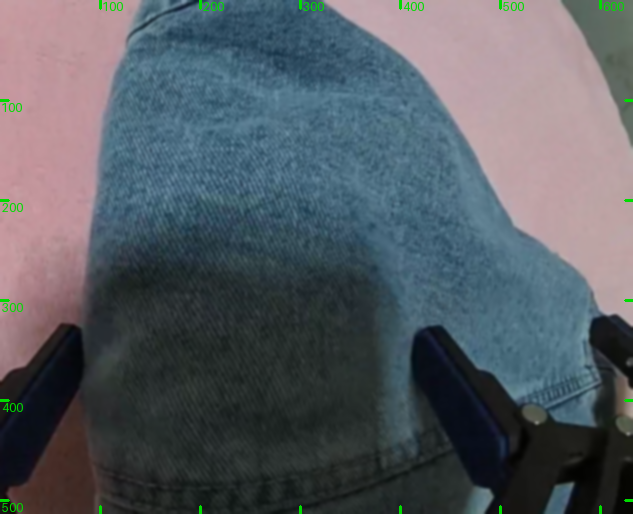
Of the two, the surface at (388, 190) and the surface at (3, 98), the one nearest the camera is the surface at (3, 98).
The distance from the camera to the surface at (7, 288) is 3 inches.
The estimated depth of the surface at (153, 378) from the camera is 4 inches.
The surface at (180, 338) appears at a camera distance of 4 inches.
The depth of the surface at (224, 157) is 5 inches.
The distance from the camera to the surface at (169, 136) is 5 inches.
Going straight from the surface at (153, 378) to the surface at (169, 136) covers 3 inches.
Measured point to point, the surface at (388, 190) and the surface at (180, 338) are 4 inches apart.
